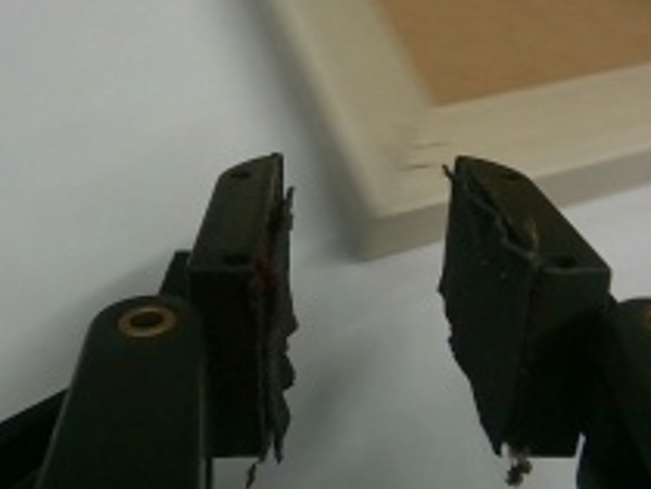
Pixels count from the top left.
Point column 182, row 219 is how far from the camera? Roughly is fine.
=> Close to 15 centimeters.
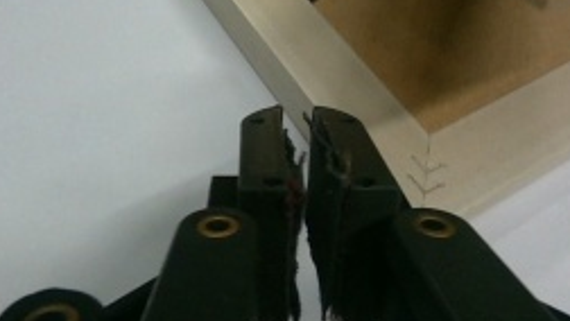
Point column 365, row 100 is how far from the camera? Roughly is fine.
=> Close to 14 centimeters.
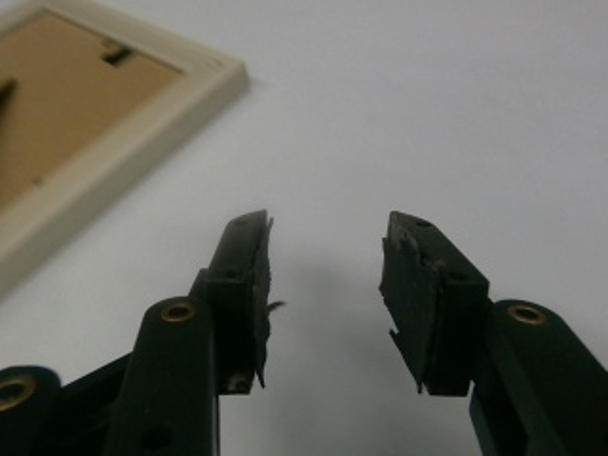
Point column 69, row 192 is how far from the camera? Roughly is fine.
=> Close to 19 centimeters.
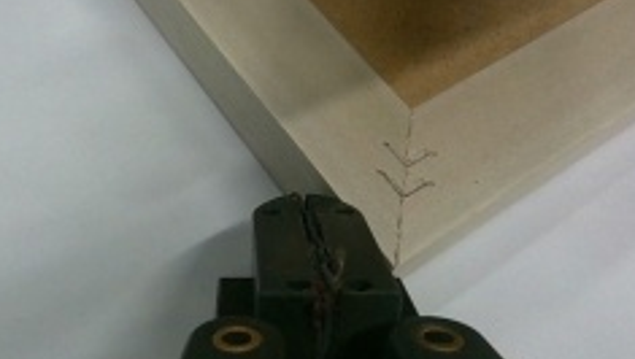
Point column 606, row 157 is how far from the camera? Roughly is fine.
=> Close to 14 centimeters.
